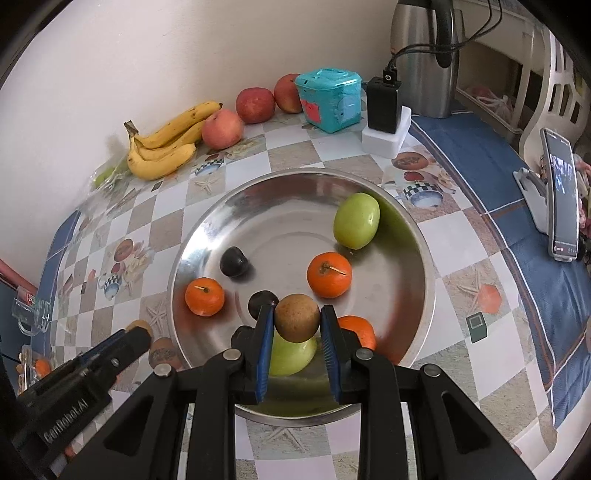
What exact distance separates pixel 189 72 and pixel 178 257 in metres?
0.395

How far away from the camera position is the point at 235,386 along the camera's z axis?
0.066 meters

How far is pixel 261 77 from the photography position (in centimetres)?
35.7

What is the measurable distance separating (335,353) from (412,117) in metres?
0.389

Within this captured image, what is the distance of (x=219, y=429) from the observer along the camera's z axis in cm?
4.4

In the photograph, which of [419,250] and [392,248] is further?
[392,248]

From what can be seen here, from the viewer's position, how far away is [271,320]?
0.355 feet

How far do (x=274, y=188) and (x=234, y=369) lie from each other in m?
0.199

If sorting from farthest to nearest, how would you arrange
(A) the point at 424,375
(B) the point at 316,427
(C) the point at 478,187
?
(C) the point at 478,187 → (B) the point at 316,427 → (A) the point at 424,375

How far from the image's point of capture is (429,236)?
7.71 inches

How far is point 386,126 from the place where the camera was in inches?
9.08

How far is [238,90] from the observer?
1.214ft

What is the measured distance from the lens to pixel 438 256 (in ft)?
0.605

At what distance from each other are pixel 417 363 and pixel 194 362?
0.595ft

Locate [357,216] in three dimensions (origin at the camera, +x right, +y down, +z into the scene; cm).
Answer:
(5.2, -3.1, 18.2)

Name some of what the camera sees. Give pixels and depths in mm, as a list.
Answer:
- green fruit (292, 355): 145 mm

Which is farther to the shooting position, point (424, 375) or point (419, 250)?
point (419, 250)

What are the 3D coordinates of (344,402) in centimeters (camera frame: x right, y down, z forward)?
(1.7, 5.2, 6.6)
